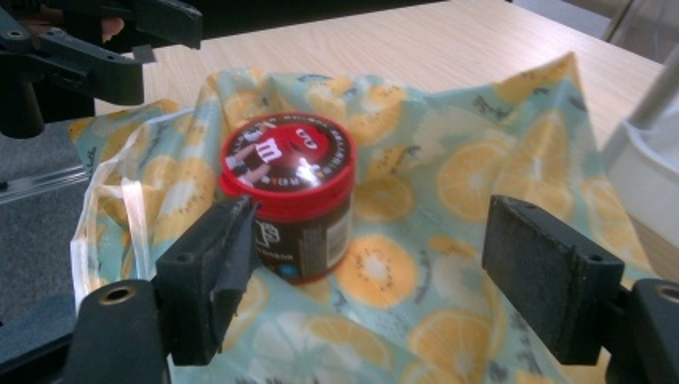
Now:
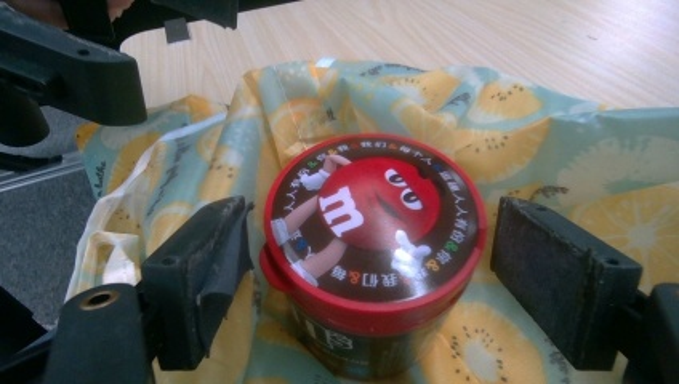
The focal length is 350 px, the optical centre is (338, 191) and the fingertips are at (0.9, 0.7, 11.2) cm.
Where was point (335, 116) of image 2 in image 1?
[268, 102]
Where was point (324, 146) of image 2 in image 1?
[260, 119]
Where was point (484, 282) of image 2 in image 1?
[380, 221]
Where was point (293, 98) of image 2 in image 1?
[240, 90]
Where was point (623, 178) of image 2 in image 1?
[445, 135]
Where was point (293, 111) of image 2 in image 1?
[240, 99]
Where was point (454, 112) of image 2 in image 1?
[344, 99]
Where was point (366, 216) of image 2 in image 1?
[283, 152]
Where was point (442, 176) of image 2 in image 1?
[332, 133]
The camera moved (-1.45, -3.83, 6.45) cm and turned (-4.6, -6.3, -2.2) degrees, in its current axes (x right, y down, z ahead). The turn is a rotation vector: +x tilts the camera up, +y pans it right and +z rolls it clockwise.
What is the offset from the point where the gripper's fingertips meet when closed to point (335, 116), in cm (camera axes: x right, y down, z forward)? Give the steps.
Match in image 1: (268, 102)
Lens distortion: small
With the camera's turn undone = (268, 102) rotated by (4.6, 6.3, 2.2) degrees = (310, 71)
Disparity in y = 71 − 116 = -45 px
Pixels from centre = 71 − 191 = -120 px
Depth = (focal length × move down − pixels from centre × move ahead) ÷ disparity = (350 × (-3.83) − (-120) × 6.45) ÷ (-45) = (-1340.5 − (-774)) ÷ (-45) = -566.5 ÷ (-45) = 12.6 cm
Right of the camera = (x − centre x) × depth ÷ focal length = (335 − 338) × 12.6 ÷ 350 = -0.1 cm
Down from the camera = (y − centre y) × depth ÷ focal length = (116 − 191) × 12.6 ÷ 350 = -2.7 cm
From the fingertips = (right, down, depth) − fingertips = (-0.1, -2.7, 12.6) − (0.9, 0.7, 11.2) = (-1.0, -3.4, 1.4) cm
Between the fingers? no
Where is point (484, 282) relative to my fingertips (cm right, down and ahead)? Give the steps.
Match in image 1: (380, 221)
Lens distortion: small
With the camera's turn undone = (380, 221) rotated by (4.6, 6.3, 2.2) degrees = (419, 195)
Disparity in y = 195 − 282 = -87 px
Pixels from centre = 195 − 191 = 4 px
Depth = (focal length × move down − pixels from centre × move ahead) ÷ disparity = (350 × (-3.83) − 4 × 6.45) ÷ (-87) = (-1340.5 − 25.8) ÷ (-87) = -1366.3 ÷ (-87) = 15.7 cm
Right of the camera = (x − centre x) × depth ÷ focal length = (484 − 338) × 15.7 ÷ 350 = 6.5 cm
Down from the camera = (y − centre y) × depth ÷ focal length = (282 − 191) × 15.7 ÷ 350 = 4.1 cm
From the fingertips = (right, down, depth) − fingertips = (6.5, 4.1, 15.7) − (0.9, 0.7, 11.2) = (5.6, 3.4, 4.5) cm
Between the fingers? no
